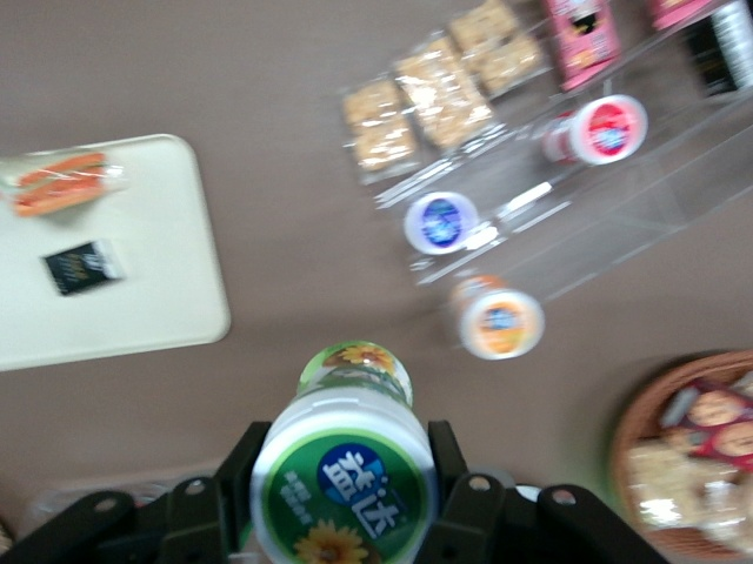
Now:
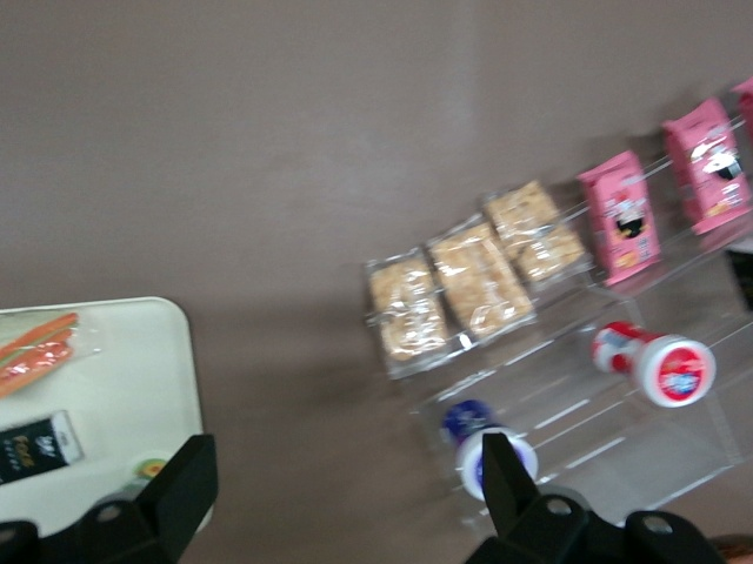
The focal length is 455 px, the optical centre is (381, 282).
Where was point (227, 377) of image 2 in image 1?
[231, 205]
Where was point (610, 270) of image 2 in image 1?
[565, 72]
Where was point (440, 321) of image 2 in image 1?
[407, 131]
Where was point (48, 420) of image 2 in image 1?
[91, 244]
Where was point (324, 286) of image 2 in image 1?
[307, 116]
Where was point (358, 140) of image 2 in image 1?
out of view
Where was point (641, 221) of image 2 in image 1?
[595, 16]
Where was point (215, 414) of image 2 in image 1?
[226, 237]
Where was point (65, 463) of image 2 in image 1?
[109, 277]
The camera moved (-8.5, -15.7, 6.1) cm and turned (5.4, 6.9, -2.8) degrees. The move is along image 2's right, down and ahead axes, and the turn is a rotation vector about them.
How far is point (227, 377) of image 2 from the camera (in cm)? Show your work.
Same point in image 1: (231, 205)
Lens distortion: small
Without the rotation = (231, 205) rotated by (-5.4, -6.9, 2.8) degrees = (173, 237)
Parallax in y = 237 - 377 = -140 px
Pixels from centre = 237 - 282 = -45 px
Depth = (focal length · move down - pixels from centre · move ahead) / parallax = (455 · (-15.7) - (-45) · 6.1) / (-140) = (-7143.5 - (-274.5)) / (-140) = -6869 / (-140) = 49.1 cm
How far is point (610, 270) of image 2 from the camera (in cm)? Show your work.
Same point in image 1: (565, 72)
Lens distortion: small
Without the rotation = (565, 72) rotated by (-5.4, -6.9, 2.8) degrees = (507, 136)
Parallax in y = 136 - 270 = -134 px
Pixels from centre = 136 - 282 = -146 px
Depth = (focal length · move down - pixels from centre · move ahead) / parallax = (455 · (-15.7) - (-146) · 6.1) / (-134) = (-7143.5 - (-890.6)) / (-134) = -6252.9 / (-134) = 46.7 cm
